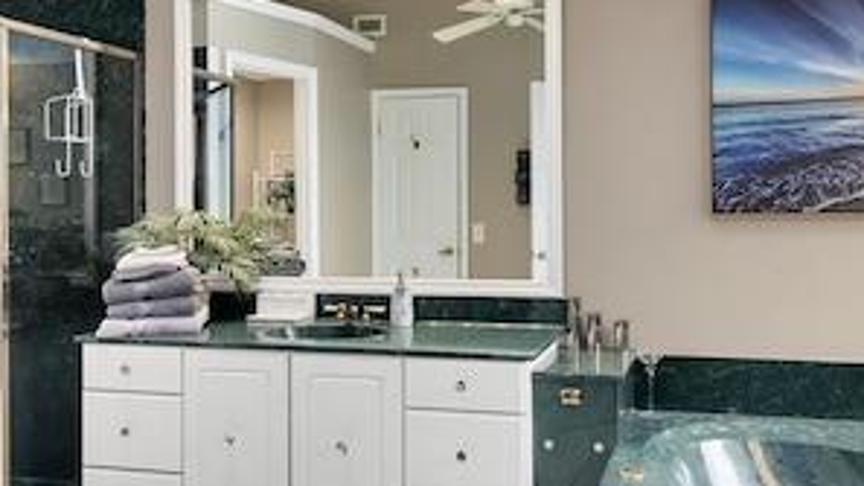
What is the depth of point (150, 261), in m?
2.986
